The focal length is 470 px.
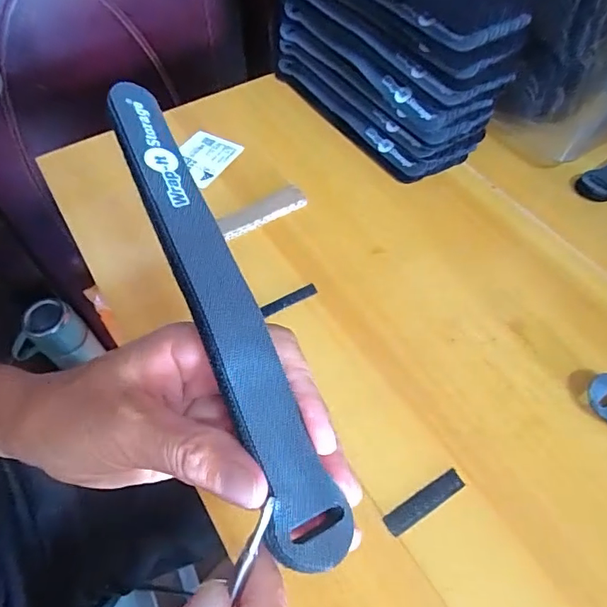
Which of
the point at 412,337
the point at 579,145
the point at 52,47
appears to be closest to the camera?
the point at 412,337

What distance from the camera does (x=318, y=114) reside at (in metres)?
0.439

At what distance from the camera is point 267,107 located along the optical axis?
45.3 centimetres

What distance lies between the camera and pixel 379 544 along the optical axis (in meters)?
0.232

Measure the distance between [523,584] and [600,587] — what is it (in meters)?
0.035

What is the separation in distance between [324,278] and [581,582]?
215 millimetres

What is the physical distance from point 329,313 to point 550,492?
159 millimetres

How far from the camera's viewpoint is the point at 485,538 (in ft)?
0.762

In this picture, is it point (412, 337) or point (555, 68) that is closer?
point (412, 337)

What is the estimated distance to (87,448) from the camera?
0.172 meters

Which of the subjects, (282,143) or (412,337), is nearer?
(412,337)

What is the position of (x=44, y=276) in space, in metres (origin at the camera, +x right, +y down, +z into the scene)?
(-0.360, -0.038, 0.655)

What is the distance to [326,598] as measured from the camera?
0.724ft

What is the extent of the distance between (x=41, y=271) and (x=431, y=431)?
1.928ft

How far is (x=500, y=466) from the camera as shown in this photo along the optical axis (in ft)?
0.826

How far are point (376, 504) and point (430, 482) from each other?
0.032m

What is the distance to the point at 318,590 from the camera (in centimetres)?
22.3

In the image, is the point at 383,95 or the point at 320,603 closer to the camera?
the point at 320,603

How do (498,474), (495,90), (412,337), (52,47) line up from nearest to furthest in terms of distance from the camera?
(498,474), (412,337), (495,90), (52,47)

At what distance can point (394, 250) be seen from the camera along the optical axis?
1.119ft

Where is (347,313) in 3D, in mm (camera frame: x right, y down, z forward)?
(29, 6, 313)

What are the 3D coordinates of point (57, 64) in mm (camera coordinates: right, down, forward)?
(-244, -238, 469)

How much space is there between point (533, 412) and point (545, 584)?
0.283 feet
